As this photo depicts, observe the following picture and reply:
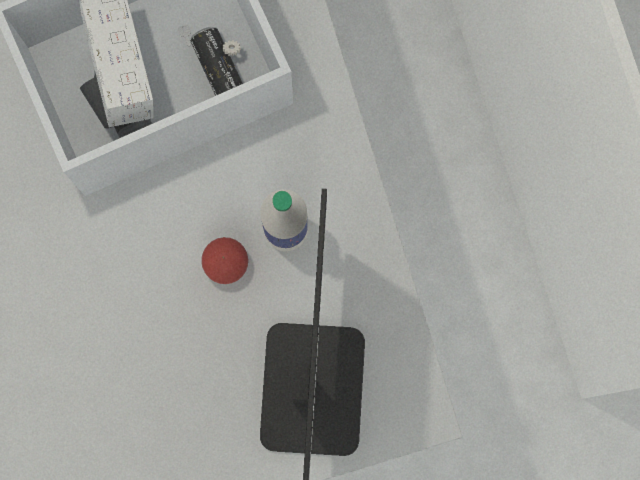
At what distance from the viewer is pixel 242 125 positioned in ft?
8.278

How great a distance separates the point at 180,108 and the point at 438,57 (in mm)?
899

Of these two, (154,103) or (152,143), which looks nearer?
(152,143)

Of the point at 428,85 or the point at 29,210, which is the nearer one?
the point at 29,210

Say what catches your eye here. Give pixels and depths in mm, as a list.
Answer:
- box [117,61]: 2332 mm
- bottle [284,220]: 2274 mm

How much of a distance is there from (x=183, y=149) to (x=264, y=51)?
22.1 cm

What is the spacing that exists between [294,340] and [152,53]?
0.570 meters

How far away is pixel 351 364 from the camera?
2459 mm

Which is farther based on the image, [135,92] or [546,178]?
[546,178]

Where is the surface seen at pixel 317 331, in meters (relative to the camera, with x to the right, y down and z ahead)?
(-0.004, 0.128, 2.007)

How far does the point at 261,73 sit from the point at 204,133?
0.552 feet

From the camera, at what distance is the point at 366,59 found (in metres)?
3.243

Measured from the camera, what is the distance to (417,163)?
3.209 m

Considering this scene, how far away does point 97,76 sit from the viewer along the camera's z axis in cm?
236.7

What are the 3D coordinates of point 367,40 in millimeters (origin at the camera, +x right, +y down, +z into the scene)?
(108, -452, 3249)

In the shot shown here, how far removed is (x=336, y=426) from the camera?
2.444m

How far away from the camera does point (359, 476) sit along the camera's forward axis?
3.109m

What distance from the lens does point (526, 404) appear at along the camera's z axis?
10.278 feet
